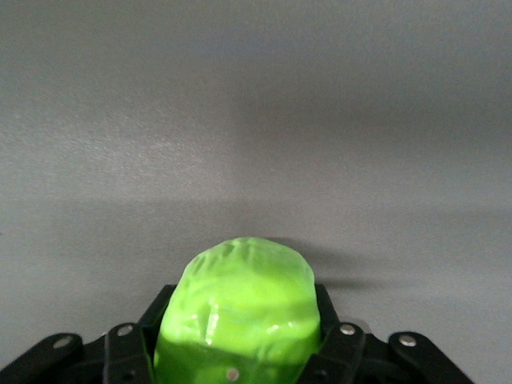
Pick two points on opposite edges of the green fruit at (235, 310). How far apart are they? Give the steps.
True span ≈ 5.7 cm
Endpoints: (166, 310), (318, 310)
Span in the image = 318 - 166 = 152 px
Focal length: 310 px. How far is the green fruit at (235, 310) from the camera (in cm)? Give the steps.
Distance from the camera = focal length × true span / span in the image = 310 × 5.7 / 152 = 11.6 cm
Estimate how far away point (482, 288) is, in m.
0.166
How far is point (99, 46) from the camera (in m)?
0.168
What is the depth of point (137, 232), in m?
0.171
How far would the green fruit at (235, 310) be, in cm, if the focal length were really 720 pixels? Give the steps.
Distance from the camera = focal length × true span / span in the image = 720 × 5.7 / 152 = 27.0 cm
